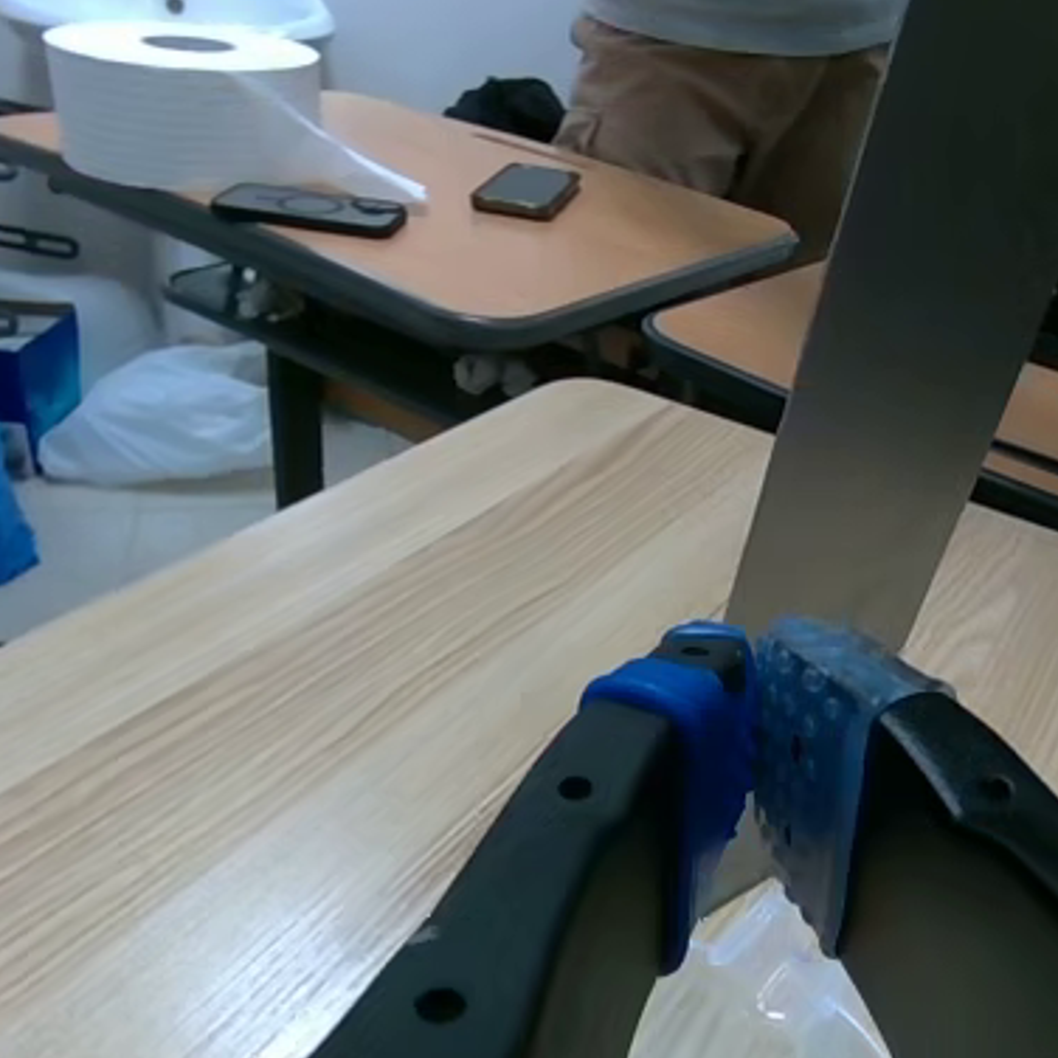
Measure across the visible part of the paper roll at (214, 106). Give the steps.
True size ≈ 22.1 cm
Endpoints: (57, 106), (319, 106)
Size in pixels = 319 − 57 = 262 px
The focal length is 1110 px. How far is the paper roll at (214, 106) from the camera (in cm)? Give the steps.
Depth = focal length × true size / size in pixels = 1110 × 22.1 / 262 = 93.6 cm
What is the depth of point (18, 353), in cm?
189.4
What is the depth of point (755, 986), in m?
0.337
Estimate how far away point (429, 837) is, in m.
0.375
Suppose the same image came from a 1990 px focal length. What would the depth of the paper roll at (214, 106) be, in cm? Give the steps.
Depth = focal length × true size / size in pixels = 1990 × 22.1 / 262 = 167.9 cm
